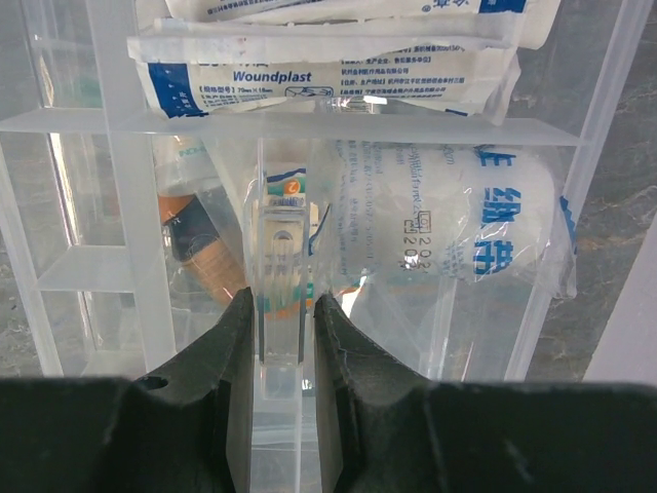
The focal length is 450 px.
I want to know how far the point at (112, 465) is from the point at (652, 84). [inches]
15.5 in
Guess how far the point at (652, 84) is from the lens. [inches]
12.6 in
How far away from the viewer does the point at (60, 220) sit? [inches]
9.4 in
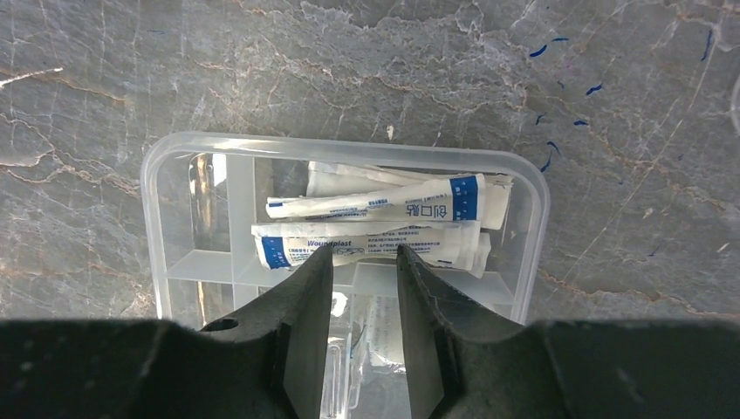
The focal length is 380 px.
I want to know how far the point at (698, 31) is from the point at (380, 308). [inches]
6.4 in
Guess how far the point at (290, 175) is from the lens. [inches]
6.6 in
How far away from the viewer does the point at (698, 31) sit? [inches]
5.6 in
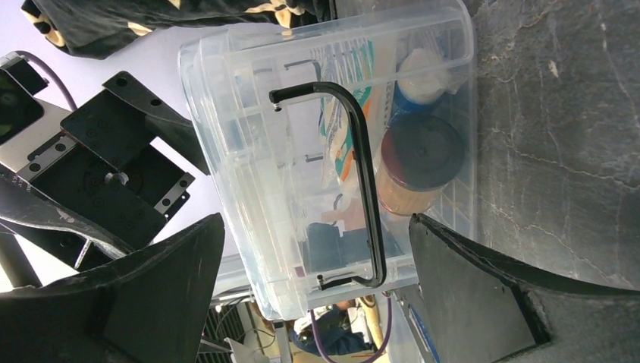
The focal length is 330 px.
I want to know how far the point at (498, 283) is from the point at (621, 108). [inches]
2.4 in
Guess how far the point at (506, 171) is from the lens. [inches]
5.8 in
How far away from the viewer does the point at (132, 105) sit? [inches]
9.4 in
